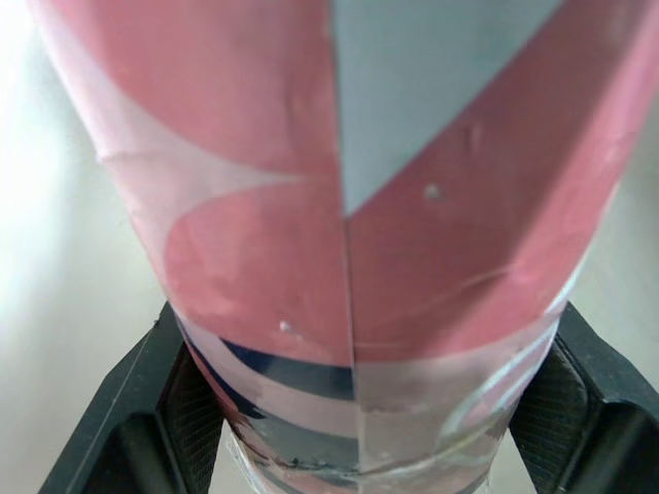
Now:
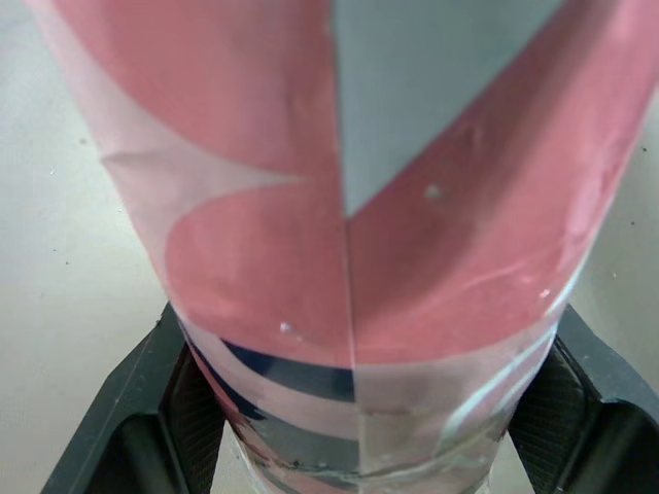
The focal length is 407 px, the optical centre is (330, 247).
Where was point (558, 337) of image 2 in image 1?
on the gripper
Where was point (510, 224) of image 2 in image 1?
moved
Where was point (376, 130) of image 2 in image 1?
moved
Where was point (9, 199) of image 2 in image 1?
[78, 174]
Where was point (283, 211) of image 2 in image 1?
moved
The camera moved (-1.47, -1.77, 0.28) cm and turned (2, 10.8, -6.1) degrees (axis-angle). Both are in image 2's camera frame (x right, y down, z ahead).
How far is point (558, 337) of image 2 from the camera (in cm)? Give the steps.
In image 1: it moves with the camera, so can't triangulate
Depth by eye ≈ 6.7 cm
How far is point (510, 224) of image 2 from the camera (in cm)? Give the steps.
In image 1: it moved, so can't triangulate
Depth by eye ≈ 5.2 cm
